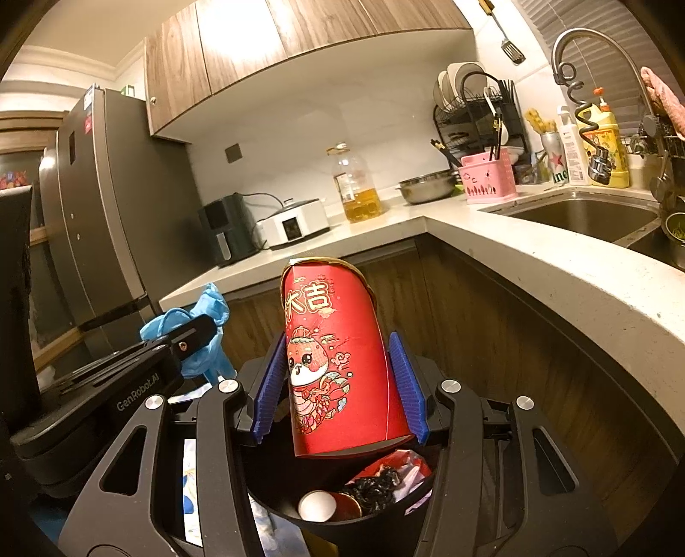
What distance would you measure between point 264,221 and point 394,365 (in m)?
1.007

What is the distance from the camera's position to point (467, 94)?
0.737 meters

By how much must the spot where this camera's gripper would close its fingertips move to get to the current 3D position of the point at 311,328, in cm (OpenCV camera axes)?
(-1.2, -1.4, -2.3)

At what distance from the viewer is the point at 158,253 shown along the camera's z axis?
0.888 m

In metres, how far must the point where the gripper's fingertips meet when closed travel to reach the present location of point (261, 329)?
0.779

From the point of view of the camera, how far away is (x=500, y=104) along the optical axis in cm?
69.7

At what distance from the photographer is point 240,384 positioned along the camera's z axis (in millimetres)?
76

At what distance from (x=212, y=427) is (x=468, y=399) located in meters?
0.076

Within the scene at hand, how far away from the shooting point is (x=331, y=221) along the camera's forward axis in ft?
4.032

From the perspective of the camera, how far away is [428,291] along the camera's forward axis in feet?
2.533

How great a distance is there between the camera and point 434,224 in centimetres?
59.4

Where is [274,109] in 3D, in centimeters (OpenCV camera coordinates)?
(-33.9, -84.9, 113.7)

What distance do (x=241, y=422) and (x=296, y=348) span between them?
0.138 feet

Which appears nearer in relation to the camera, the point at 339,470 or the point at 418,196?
the point at 339,470

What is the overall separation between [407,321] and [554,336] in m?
0.589

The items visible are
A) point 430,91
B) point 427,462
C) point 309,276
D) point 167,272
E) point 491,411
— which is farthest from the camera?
point 430,91

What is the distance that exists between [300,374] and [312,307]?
2.9cm

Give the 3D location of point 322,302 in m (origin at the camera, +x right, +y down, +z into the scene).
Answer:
(-0.007, 0.013, 0.113)

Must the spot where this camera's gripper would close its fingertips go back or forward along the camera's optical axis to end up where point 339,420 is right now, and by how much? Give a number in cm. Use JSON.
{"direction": "back", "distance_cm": 4.7}

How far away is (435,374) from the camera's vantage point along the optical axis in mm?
84

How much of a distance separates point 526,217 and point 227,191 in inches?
52.65

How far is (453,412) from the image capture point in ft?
0.213

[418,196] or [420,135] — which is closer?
[418,196]

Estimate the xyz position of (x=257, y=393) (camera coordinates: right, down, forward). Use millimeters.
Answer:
(-27, 39, 76)

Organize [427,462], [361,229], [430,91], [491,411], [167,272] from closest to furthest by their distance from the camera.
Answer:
1. [491,411]
2. [427,462]
3. [361,229]
4. [167,272]
5. [430,91]

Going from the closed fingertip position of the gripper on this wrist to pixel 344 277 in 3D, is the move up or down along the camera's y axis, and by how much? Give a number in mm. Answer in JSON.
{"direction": "up", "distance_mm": 34}

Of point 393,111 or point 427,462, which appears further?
point 393,111
